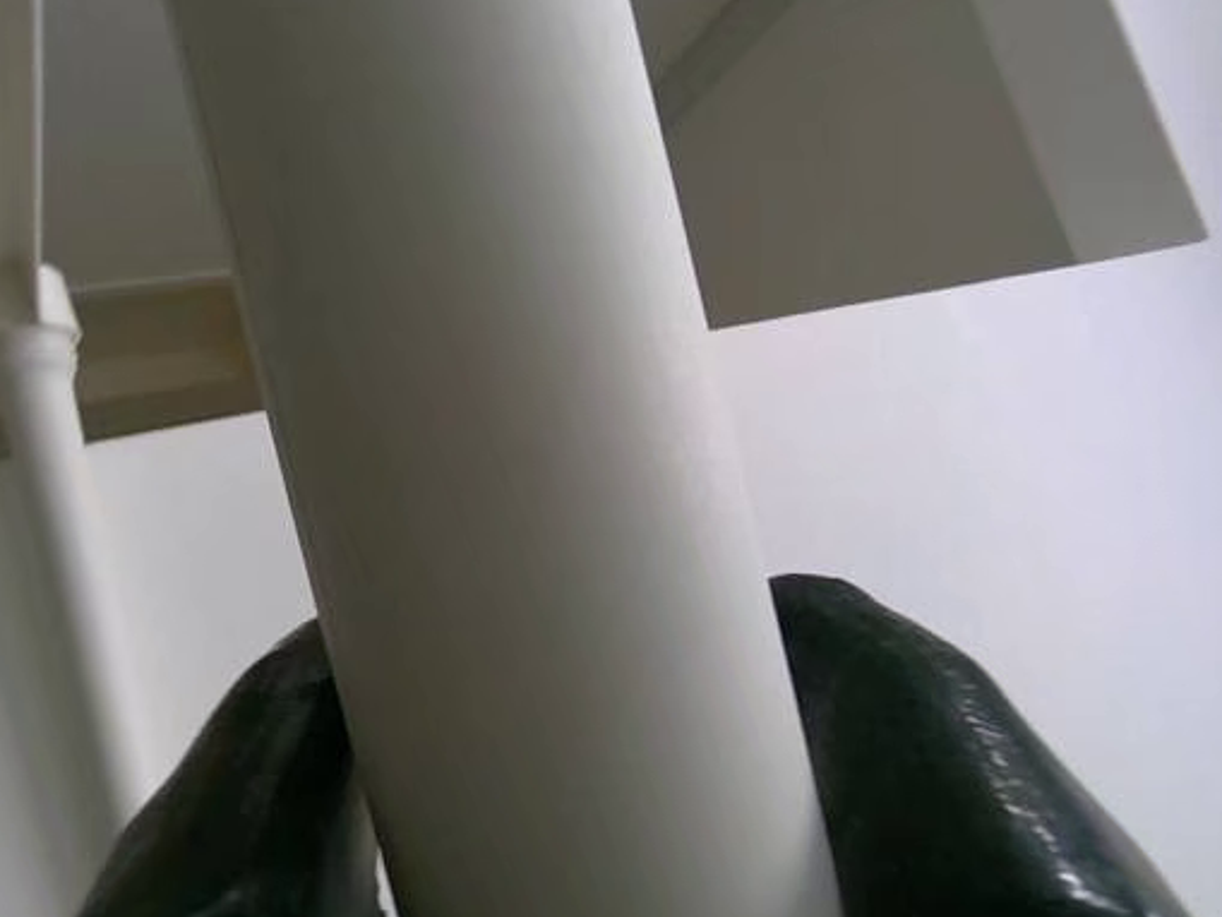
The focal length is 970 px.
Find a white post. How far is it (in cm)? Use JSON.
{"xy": [471, 291], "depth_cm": 6.3}
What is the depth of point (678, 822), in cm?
6.2
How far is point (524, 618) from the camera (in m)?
0.06
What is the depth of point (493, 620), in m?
0.06
